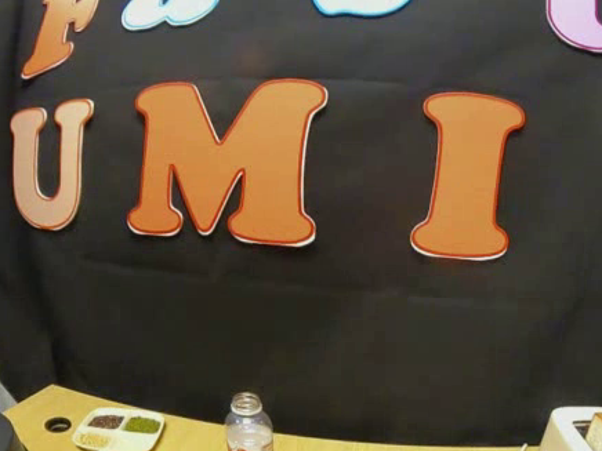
[request] I want to know how far the spot at (454, 439) is from the spot at (124, 88). (Unit: cm)
[reply] 97.5 cm
[request] Guess how far the spot at (124, 88) is from the lens. (Unit: cm)
[reply] 77.0 cm
[request] What distance separates the spot at (381, 75) from the spot at (43, 225) (cm)?
[reply] 74.6 cm
[request] Estimate depth: the spot at (562, 378). (Unit: cm)
[reply] 64.2 cm
[request] How far are the spot at (167, 25) and the spot at (562, 378) from each other (cm)?
[reply] 105.4 cm
[request] At what distance from the camera does the spot at (43, 225) appear (cm)?
[reply] 83.3 cm
[request] Estimate the distance from the camera to the spot at (167, 25). (Unit: cm)
[reply] 74.9 cm
